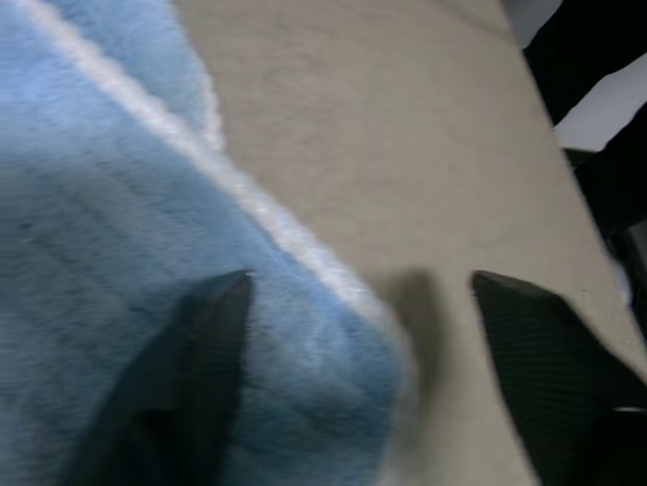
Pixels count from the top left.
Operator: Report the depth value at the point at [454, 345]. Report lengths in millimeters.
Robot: 108 millimeters
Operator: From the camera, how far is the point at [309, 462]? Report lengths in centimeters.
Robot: 8.6 centimeters
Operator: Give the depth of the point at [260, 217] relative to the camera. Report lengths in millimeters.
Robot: 105 millimeters
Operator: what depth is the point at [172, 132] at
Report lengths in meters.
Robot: 0.104 meters
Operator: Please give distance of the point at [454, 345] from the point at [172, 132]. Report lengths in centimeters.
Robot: 9.4 centimeters
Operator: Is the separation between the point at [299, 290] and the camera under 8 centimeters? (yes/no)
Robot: No
